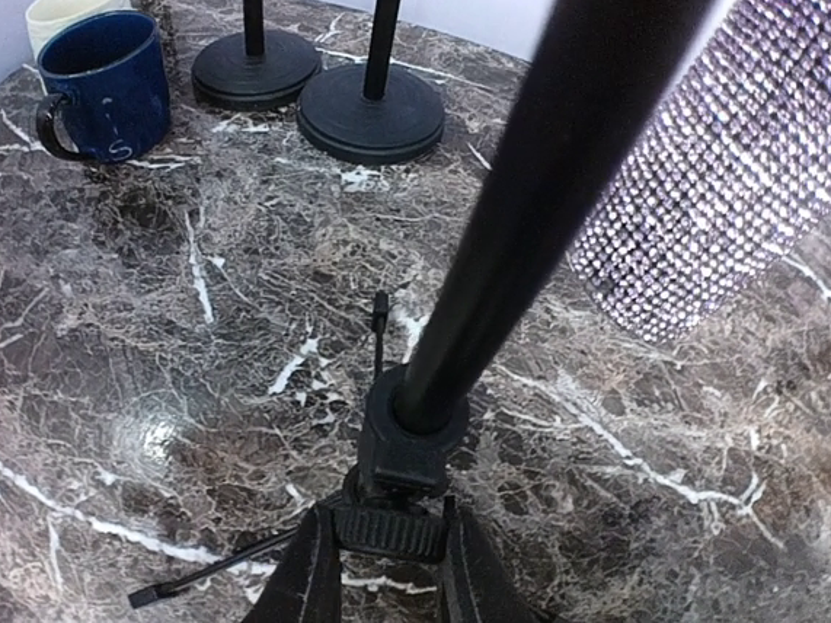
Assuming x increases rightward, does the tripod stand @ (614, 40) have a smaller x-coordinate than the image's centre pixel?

No

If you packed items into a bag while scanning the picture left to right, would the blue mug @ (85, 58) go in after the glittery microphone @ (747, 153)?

No

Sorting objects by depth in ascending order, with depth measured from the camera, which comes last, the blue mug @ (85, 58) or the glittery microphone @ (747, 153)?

The blue mug

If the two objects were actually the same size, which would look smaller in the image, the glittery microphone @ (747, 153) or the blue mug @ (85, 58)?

The blue mug

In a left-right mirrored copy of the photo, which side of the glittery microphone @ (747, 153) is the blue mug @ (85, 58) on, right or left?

Right

